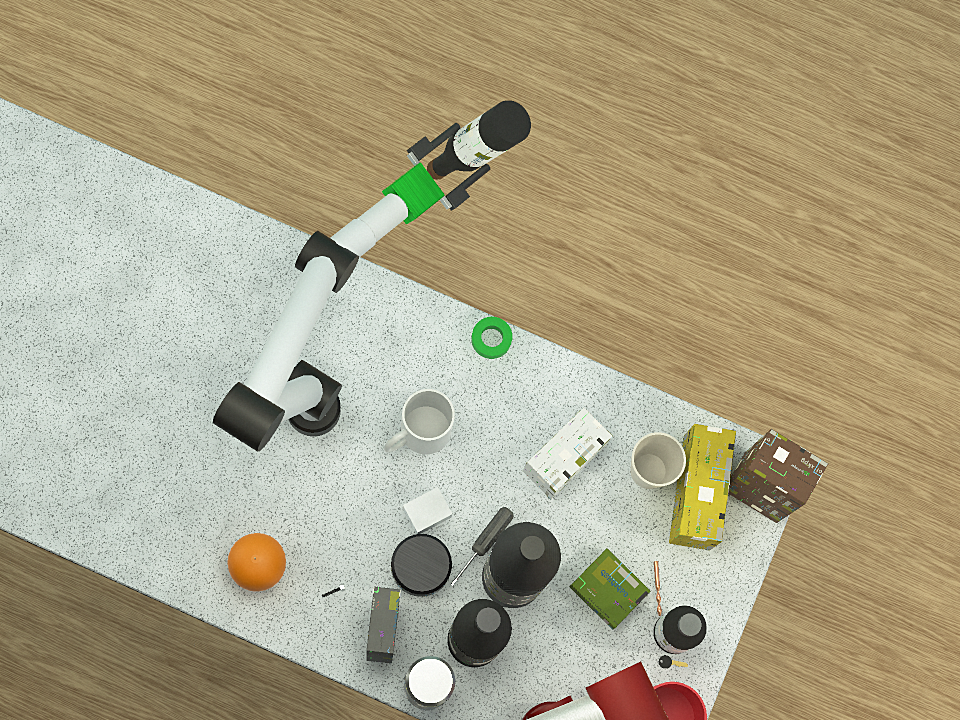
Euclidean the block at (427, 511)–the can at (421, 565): 0.08 meters
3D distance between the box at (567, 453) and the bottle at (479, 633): 0.35 meters
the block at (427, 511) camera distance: 2.51 meters
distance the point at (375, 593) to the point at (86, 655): 1.02 meters
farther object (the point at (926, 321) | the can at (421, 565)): The point at (926, 321)
